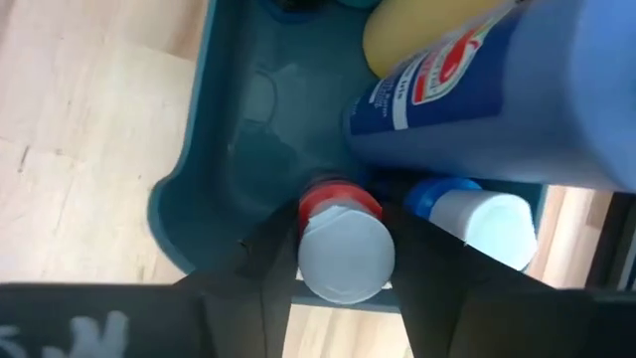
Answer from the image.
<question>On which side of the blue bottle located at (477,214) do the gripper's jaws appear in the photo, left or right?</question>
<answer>left</answer>
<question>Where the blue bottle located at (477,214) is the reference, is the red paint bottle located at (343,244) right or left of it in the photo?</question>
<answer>left</answer>
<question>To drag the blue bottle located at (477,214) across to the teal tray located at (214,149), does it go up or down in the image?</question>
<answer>up</answer>
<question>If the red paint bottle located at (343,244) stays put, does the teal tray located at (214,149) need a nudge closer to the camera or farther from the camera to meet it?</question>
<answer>closer</answer>
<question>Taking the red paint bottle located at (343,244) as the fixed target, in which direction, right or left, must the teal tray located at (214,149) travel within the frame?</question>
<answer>right</answer>
